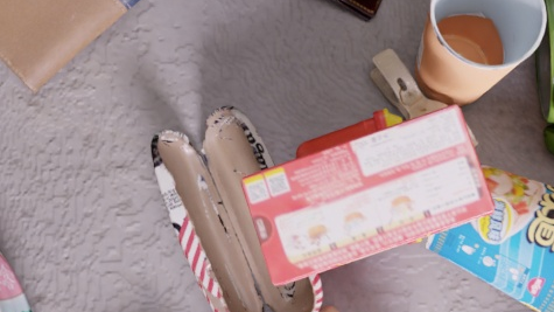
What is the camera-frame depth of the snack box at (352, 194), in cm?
70.0
